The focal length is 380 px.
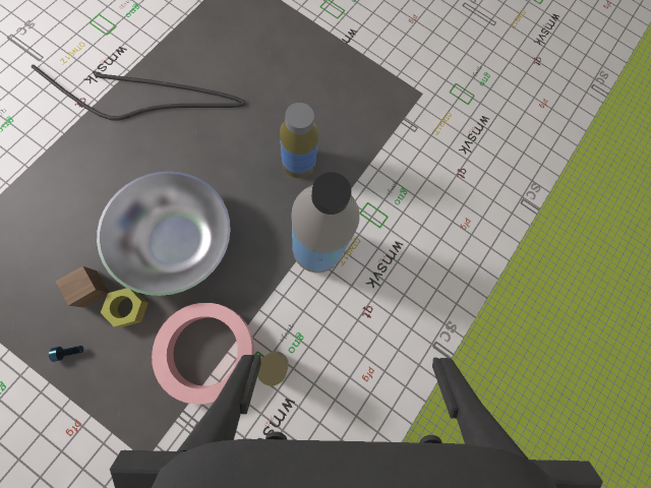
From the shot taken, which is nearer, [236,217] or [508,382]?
[236,217]

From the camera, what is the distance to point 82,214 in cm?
46.1

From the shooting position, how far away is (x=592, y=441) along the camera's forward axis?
1032mm

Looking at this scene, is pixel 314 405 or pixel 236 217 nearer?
pixel 314 405

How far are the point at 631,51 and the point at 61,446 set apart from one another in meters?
0.936

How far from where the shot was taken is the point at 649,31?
4.584 feet

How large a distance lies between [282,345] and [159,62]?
0.417 meters

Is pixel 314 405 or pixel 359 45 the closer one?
pixel 314 405

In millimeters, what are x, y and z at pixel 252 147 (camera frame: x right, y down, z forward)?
(-96, -127, 500)

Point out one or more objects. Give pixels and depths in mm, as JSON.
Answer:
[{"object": "nut", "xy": [114, 303], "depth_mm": 428}, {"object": "bottle", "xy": [323, 223], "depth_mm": 310}, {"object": "cube", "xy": [81, 287], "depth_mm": 411}, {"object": "bowl", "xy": [163, 233], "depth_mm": 459}, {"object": "bolt", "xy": [62, 352], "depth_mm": 413}, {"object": "cylinder", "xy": [273, 368], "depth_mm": 370}]

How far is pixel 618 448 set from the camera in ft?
3.390

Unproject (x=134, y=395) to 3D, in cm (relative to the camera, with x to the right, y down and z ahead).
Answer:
(-21.1, 16.9, 41.8)

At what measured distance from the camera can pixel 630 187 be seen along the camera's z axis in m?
1.232

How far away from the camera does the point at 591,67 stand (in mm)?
575

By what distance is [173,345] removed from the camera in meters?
0.429

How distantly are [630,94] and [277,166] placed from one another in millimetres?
1463

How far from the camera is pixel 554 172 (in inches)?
20.74

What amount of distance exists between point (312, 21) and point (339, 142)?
198 millimetres
